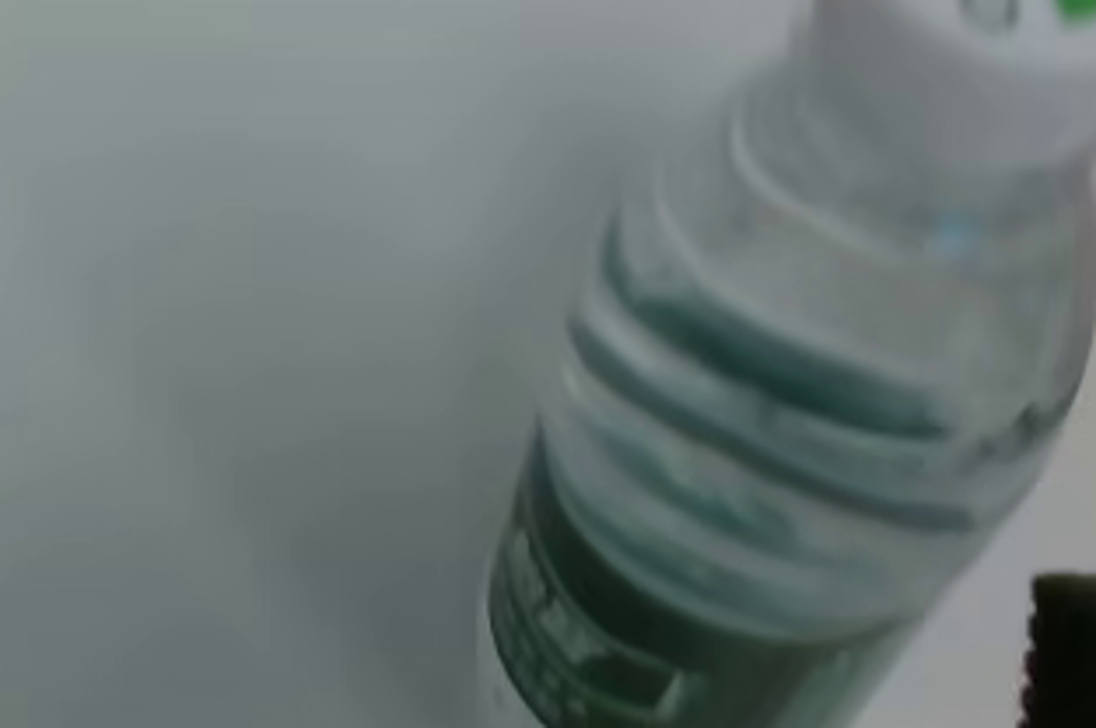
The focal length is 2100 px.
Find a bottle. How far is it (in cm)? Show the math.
Location: (817, 477)
Edges: (595, 258), (1052, 446)
Size in the image = sqrt((1052 - 595)^2 + (446 - 258)^2) = 494 px
Real size: about 5.6 cm
Distance = focal length * real size / size in the image = 2100 * 5.6 / 494 = 23.8 cm
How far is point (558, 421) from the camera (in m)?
0.27
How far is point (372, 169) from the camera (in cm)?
40.4
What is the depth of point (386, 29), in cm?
42.4
